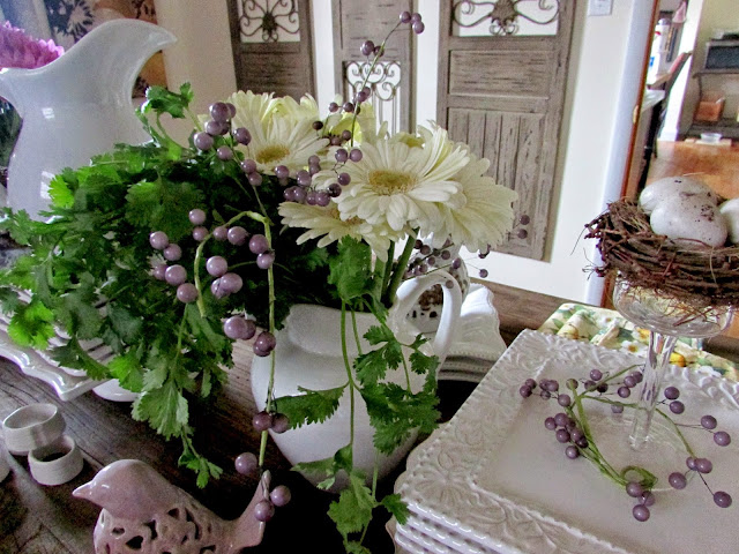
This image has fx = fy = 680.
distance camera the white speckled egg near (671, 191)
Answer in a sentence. The depth is 50.0 centimetres.
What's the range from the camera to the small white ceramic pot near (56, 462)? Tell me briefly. Estimated at 60.3 centimetres.
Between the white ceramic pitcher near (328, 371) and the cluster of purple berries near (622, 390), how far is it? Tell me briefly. Around 26.4 centimetres.
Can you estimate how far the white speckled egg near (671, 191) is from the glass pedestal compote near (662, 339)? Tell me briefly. Around 12.4 centimetres.
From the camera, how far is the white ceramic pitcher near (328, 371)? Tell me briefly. Somewhere near 53.7 centimetres.
